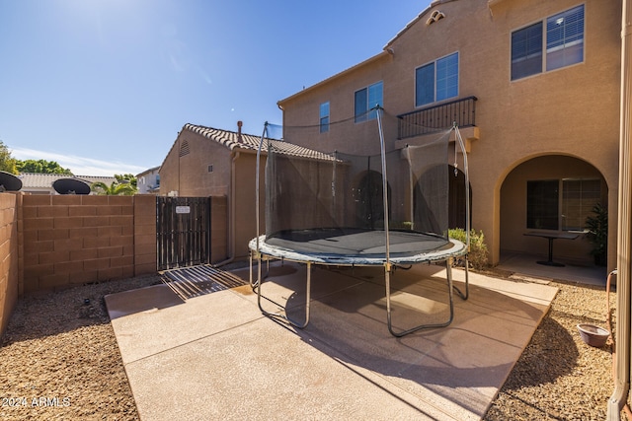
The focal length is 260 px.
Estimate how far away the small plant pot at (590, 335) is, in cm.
260.2
